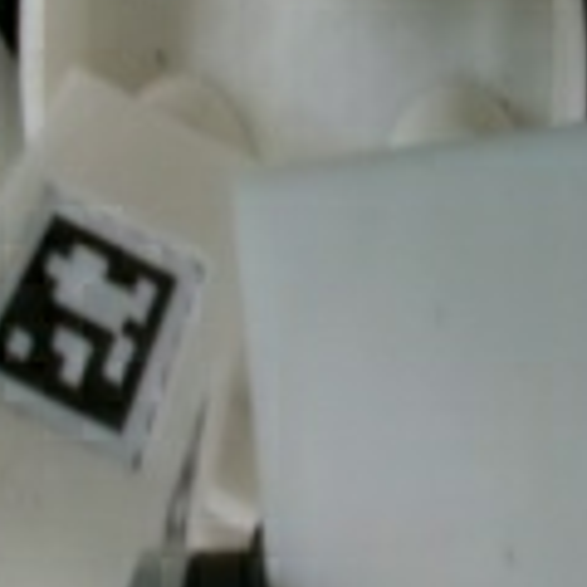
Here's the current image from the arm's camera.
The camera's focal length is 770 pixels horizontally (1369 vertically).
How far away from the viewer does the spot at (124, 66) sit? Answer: 6.3 in
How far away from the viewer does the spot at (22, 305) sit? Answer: 4.7 in
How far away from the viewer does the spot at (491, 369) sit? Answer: 3.0 in
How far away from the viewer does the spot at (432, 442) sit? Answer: 3.1 in
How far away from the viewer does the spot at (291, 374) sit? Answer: 3.2 in
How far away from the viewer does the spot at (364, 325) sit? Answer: 3.1 in
